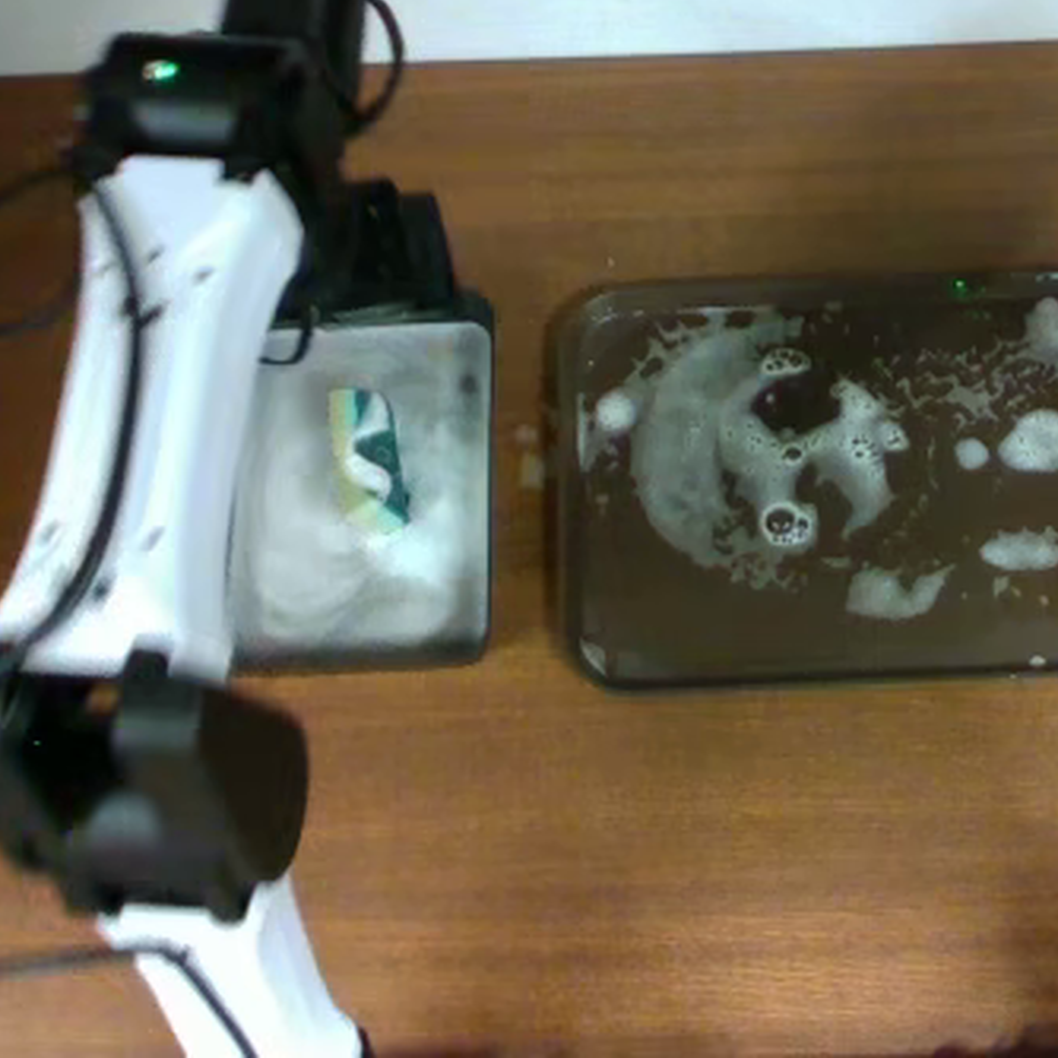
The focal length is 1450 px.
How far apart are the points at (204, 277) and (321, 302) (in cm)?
18.7
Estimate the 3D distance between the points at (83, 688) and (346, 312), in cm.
26.2
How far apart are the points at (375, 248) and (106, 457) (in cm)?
25.3
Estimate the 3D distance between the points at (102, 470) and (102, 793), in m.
0.12
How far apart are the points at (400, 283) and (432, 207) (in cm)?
5.7
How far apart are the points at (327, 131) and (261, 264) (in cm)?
6.7
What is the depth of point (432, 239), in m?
0.73
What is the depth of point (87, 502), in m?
0.47
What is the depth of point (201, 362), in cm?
49.0
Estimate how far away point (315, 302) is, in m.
0.68
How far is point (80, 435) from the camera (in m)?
0.48
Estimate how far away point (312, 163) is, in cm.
53.9
